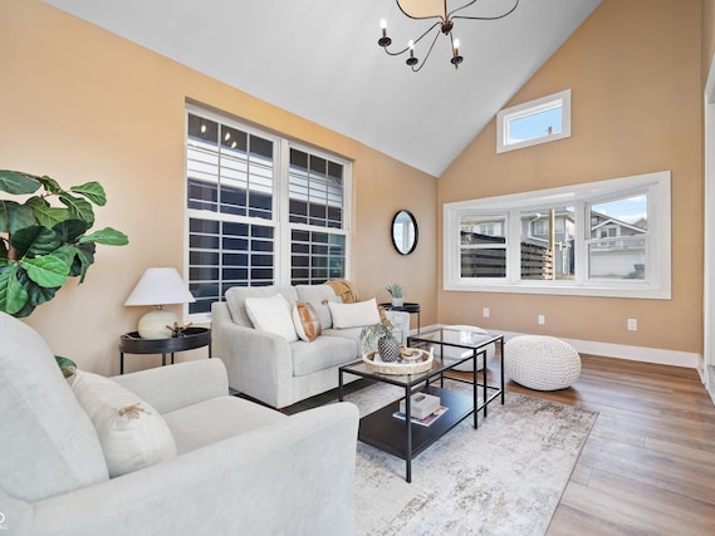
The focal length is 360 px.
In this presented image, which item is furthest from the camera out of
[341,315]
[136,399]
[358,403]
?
[341,315]

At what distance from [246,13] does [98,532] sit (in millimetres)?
3130

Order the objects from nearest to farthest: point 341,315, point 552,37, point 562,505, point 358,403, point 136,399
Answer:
point 136,399, point 562,505, point 358,403, point 341,315, point 552,37

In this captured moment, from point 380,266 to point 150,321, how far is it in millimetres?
2796

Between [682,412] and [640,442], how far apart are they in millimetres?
757

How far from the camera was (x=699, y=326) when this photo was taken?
11.3 ft

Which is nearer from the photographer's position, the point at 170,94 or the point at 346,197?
the point at 170,94

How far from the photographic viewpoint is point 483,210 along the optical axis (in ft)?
17.2

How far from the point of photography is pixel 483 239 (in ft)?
17.6

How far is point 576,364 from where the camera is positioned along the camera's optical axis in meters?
2.91

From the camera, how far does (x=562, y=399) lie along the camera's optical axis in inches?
109

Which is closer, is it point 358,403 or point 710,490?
point 710,490

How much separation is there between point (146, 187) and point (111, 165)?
0.82 ft

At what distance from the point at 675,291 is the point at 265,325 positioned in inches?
163

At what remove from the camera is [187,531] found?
80cm

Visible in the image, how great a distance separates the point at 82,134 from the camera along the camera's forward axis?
2.42 metres

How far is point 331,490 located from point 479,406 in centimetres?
161

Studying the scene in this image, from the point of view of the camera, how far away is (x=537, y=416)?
246cm

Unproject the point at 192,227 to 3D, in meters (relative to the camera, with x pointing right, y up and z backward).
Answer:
(-1.38, 0.34, -3.07)

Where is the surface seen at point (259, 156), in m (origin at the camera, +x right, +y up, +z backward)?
(-0.94, 1.08, -3.49)

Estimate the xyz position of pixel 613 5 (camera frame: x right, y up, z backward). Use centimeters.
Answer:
(297, 303, -399)

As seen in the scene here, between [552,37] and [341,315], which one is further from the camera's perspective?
[552,37]

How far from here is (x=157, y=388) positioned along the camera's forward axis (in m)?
1.60
